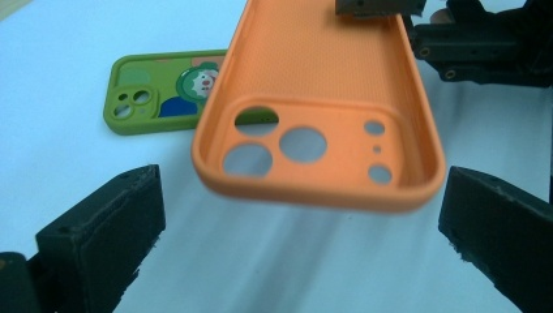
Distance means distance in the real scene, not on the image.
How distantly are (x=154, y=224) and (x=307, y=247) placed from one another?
0.128 metres

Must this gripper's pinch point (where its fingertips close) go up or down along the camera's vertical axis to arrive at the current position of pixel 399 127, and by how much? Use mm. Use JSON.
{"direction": "up", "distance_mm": 18}

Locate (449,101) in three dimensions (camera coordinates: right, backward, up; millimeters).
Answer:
(155, -253, 50)

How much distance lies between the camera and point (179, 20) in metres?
0.284

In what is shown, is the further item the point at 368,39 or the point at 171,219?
the point at 171,219

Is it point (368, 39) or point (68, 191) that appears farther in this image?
point (68, 191)

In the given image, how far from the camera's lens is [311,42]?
0.444 feet

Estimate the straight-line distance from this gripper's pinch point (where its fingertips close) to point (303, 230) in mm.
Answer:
90

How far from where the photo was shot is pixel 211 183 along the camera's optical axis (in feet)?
0.264

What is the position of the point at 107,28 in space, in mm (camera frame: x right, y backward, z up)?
(-165, -274, 126)

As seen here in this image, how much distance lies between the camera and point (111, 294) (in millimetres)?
62

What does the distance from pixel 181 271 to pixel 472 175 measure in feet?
0.541

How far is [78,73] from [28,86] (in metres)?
0.040

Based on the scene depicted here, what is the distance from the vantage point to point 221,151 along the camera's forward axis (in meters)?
0.099

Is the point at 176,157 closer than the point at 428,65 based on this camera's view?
Yes

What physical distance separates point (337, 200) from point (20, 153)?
24.5cm

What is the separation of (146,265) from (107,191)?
130 millimetres

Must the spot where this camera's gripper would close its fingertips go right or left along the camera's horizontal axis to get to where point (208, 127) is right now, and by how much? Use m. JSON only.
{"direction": "left", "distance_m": 0.032}

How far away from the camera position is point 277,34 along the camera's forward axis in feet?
0.456

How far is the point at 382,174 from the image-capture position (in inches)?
3.63

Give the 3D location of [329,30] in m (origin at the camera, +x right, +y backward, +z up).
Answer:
(0.026, -0.141, 0.063)

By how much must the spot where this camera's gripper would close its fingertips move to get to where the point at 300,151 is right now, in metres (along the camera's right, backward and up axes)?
(0.009, -0.107, 0.011)

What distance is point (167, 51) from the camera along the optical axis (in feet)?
0.865

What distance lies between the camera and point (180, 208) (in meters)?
0.195

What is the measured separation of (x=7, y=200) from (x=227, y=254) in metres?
0.156

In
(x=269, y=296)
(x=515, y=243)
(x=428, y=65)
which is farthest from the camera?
(x=428, y=65)

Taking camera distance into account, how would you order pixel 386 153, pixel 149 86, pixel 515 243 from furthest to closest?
pixel 149 86, pixel 386 153, pixel 515 243
